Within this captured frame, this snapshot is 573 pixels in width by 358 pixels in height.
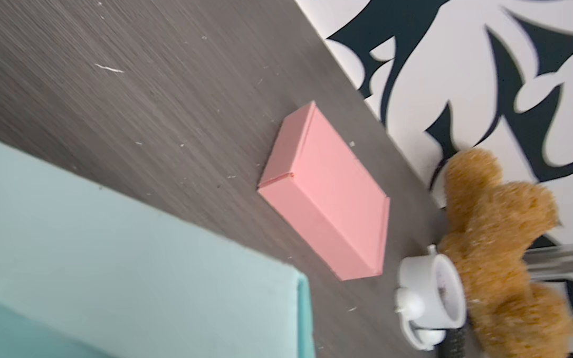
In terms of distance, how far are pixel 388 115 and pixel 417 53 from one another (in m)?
0.102

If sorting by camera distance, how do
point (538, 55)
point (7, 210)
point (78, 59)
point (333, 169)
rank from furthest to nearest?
point (538, 55), point (333, 169), point (78, 59), point (7, 210)

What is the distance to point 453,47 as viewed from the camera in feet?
1.902

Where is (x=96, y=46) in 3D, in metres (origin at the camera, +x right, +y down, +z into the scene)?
(-0.146, -0.096, 0.248)

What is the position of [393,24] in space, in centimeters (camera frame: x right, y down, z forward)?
(14.5, -20.8, 56.1)

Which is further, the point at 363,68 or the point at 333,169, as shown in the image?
the point at 363,68

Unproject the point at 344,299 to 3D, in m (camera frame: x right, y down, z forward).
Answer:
(0.055, 0.118, 0.402)

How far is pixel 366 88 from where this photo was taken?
2.058 feet

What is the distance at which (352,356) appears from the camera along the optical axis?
383 mm

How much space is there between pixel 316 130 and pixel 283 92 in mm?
85

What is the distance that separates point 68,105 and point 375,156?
0.439 metres

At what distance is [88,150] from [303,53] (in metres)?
0.338

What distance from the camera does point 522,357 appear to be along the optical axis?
59.3cm

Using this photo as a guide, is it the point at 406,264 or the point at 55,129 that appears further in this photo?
the point at 406,264

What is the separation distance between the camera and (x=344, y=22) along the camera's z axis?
565 mm

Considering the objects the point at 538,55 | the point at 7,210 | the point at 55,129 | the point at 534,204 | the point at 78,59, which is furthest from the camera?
the point at 538,55

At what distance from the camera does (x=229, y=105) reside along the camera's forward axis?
34.7cm

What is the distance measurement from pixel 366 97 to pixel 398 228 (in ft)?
0.695

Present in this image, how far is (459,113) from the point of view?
2.103 ft

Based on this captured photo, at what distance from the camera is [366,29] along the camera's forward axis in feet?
1.866

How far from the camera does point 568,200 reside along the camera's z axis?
28.01 inches

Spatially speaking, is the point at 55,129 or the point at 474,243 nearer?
the point at 55,129

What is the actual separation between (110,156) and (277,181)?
151 millimetres
